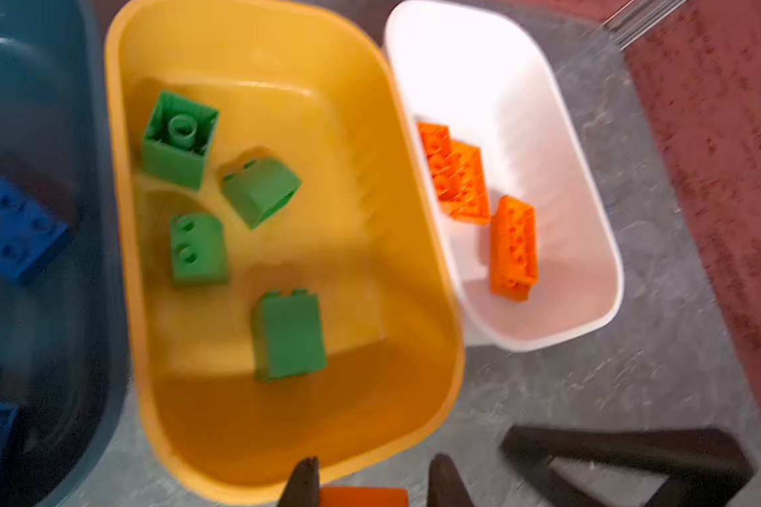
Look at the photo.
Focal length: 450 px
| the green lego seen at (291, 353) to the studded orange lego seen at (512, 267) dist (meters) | 0.192 |
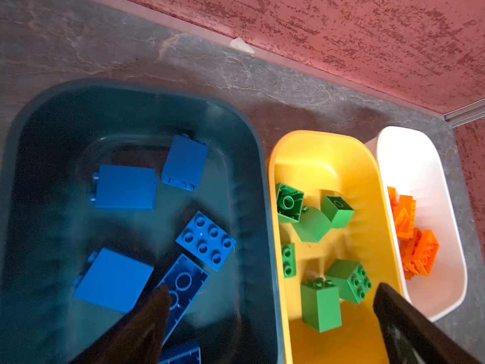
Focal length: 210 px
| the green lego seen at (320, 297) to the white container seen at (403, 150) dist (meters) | 0.288 |
